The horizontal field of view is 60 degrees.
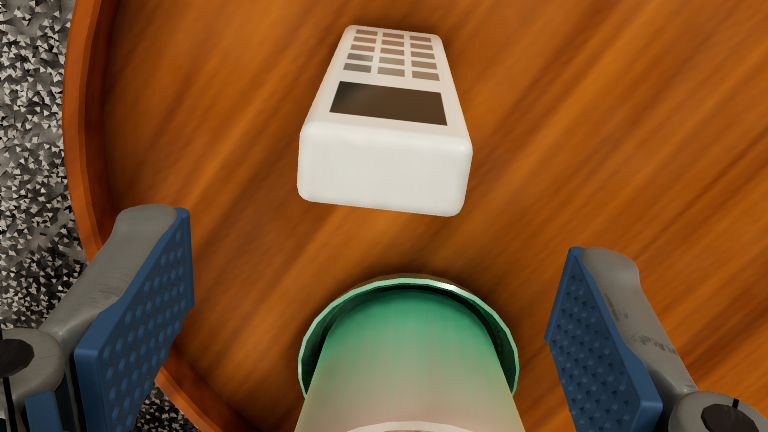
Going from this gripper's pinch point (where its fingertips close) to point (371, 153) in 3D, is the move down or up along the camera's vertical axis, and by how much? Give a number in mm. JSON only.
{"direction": "up", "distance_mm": 31}

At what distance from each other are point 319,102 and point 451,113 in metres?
0.037

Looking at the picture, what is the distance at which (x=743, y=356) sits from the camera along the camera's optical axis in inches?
14.57

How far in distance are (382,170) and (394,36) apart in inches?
5.13

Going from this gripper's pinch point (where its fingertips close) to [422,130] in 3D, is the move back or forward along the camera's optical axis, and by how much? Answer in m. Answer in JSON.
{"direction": "forward", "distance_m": 0.032}

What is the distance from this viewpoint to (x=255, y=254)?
350 millimetres

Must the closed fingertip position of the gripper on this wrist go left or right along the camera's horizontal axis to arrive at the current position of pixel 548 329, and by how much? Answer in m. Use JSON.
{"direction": "right", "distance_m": 0.038}

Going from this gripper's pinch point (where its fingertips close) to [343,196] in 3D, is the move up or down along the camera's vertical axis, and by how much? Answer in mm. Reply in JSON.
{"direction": "up", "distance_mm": 21}

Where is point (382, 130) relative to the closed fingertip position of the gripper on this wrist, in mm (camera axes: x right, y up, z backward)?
(2, 37, -30)

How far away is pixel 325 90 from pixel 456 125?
0.138ft

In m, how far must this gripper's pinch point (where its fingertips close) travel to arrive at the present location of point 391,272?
0.217

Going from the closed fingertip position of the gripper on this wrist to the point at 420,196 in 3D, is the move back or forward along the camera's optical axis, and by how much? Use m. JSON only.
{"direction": "forward", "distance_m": 0.034}

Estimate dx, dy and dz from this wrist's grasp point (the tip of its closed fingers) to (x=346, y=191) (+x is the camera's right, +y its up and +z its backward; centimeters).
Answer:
(-0.8, 2.2, -3.4)

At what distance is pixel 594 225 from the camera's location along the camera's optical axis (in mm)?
338

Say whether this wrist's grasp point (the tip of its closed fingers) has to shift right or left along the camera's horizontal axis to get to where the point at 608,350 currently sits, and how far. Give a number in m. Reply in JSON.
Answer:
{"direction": "right", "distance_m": 0.040}

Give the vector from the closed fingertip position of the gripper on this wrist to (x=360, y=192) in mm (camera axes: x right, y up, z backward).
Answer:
(-4, 22, -34)

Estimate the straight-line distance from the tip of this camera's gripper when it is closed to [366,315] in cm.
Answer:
20.0

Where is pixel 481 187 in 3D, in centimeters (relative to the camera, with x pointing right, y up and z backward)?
(4.8, 1.4, -33.0)

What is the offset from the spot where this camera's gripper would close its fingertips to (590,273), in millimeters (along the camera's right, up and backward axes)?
(42, 5, 8)

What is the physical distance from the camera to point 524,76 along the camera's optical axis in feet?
1.005
